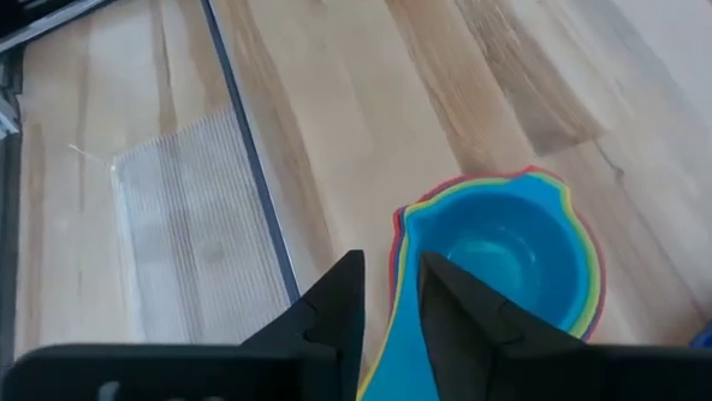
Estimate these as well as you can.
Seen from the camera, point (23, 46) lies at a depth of 36.4 cm.
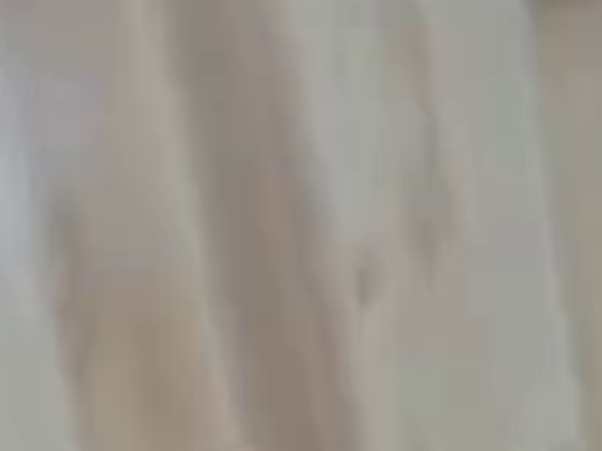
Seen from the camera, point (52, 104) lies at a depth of 24.9 cm.
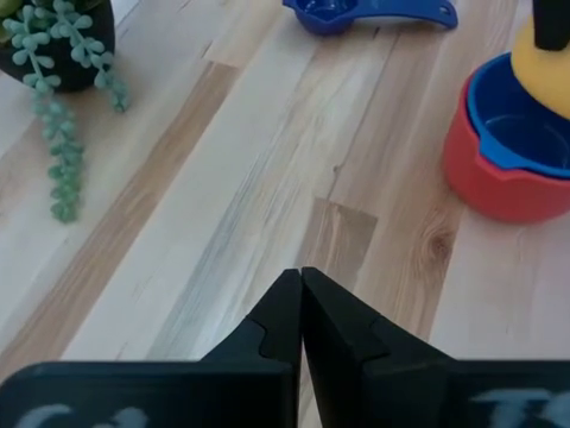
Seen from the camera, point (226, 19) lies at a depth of 32.4 cm.
